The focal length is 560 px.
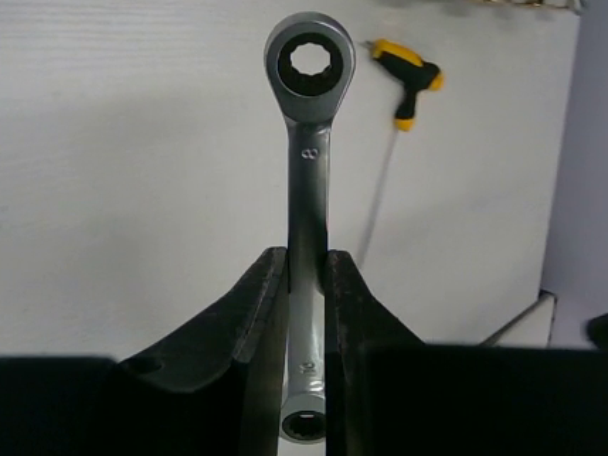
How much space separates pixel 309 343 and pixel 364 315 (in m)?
0.068

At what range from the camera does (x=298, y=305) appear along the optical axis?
6.05 inches

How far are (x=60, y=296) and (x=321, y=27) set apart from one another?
20.7 cm

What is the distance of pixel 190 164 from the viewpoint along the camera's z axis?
295mm

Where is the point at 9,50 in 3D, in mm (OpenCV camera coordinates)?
(-118, -71, 221)

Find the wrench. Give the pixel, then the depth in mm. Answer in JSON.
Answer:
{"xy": [306, 133], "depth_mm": 126}

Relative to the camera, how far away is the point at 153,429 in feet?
0.155

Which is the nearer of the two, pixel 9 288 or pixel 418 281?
pixel 9 288

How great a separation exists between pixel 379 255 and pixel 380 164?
0.075 metres

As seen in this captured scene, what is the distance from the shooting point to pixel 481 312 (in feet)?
1.977

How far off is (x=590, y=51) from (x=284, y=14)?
1.570 ft

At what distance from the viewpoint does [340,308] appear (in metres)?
0.101

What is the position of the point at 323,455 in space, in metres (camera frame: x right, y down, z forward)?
(0.017, 0.186, 0.463)

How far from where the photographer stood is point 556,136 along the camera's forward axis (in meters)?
0.626

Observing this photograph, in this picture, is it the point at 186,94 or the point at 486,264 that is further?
the point at 486,264

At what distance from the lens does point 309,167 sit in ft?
0.427

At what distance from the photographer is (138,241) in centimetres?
28.6

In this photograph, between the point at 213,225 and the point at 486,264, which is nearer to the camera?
the point at 213,225
